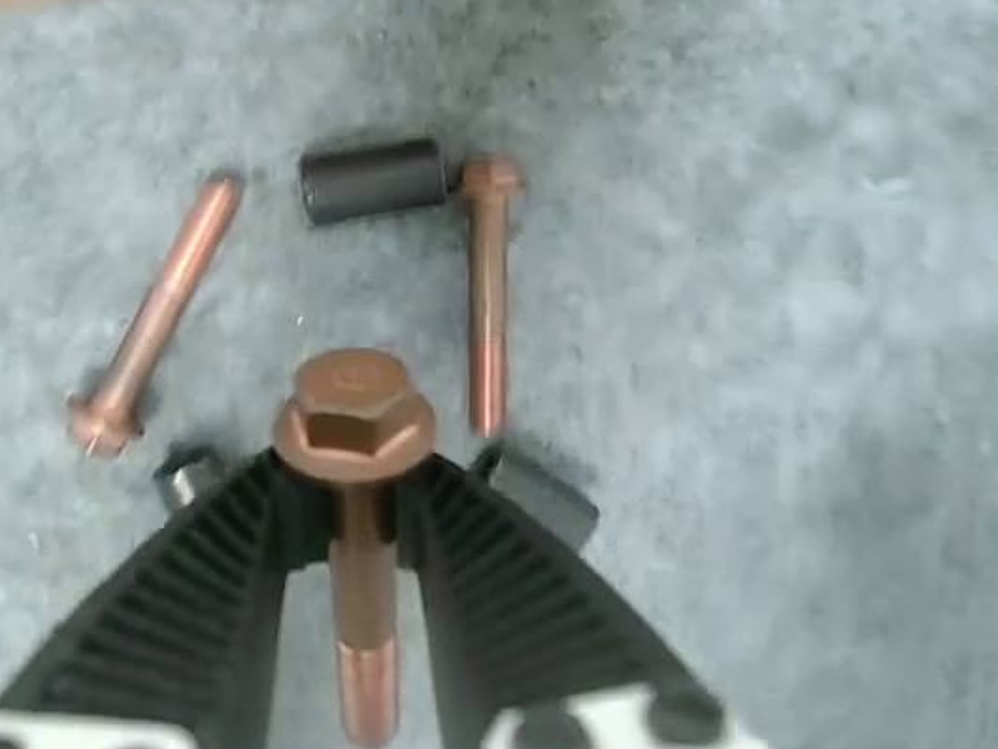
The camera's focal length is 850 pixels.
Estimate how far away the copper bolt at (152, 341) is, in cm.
20.4
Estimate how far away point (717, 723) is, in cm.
7.3
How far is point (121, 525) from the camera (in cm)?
21.8
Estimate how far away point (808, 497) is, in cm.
23.9
